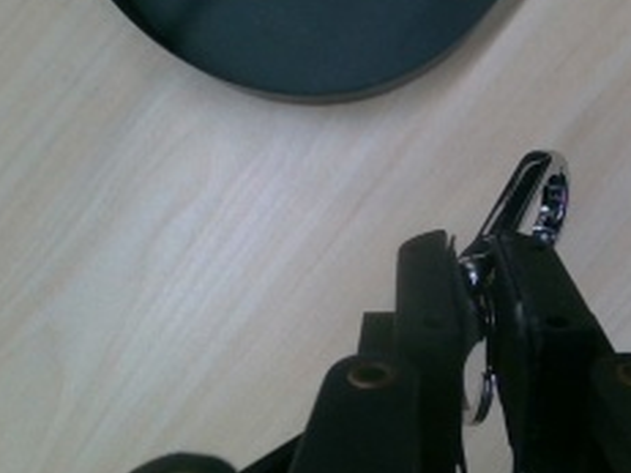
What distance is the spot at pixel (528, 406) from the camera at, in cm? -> It's roughly 7.6 centimeters from the lens.
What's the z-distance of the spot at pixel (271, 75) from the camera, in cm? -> 21.9 centimeters or so.
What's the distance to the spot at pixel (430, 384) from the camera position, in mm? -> It's 77 millimeters away.
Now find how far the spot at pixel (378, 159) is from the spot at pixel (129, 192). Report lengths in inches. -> Around 3.6 inches.
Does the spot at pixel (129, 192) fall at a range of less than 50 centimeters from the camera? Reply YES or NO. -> YES
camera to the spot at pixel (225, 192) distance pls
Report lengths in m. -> Looks like 0.225 meters.
